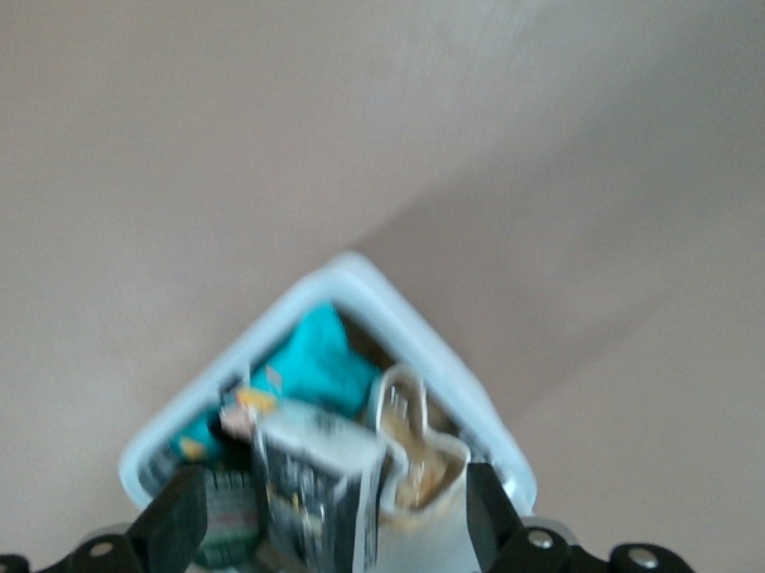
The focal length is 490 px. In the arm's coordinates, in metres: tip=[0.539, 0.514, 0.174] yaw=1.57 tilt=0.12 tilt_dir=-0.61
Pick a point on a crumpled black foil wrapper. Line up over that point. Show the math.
Crumpled black foil wrapper: pixel (308, 492)
Spot straight below the gripper: (351, 403)
Offset right in the picture ≈ -0.015 m
Offset up in the picture ≈ -0.026 m
Picture right, in the arm's axes = (cos(yaw), sin(yaw)) = (cos(1.57), sin(1.57)) = (0.001, 1.000)
Picture up, in the arm's axes = (-sin(yaw), cos(yaw)) = (-1.000, 0.001)
Move = offset right * picture right + offset up * picture up = -0.015 * (0.001, 1.000) + (-0.026) * (-1.000, 0.001) = (0.026, -0.015) m
Target = tip + move = (0.539, 0.514) + (0.026, -0.015) = (0.565, 0.499) m
Length of the move = sqrt(0.026^2 + (-0.015)^2) = 0.030 m
Already lined up (within 0.02 m)? 0.030 >= 0.02, so no
